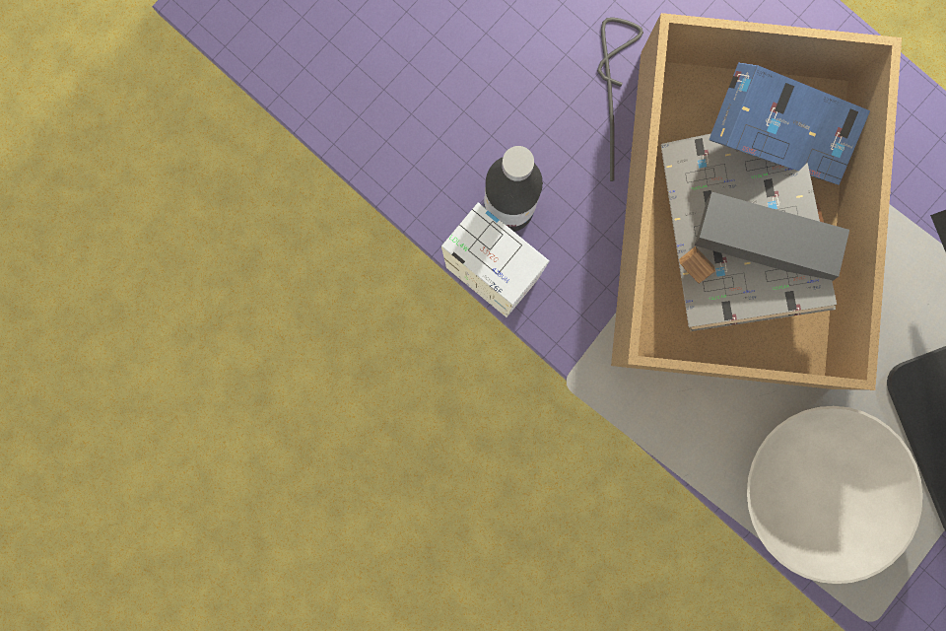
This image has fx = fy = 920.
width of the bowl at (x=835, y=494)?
19.1 centimeters, roughly.
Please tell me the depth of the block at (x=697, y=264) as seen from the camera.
Depth: 99.9 centimeters.
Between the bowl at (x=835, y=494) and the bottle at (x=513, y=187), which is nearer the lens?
The nearer one is the bottle.
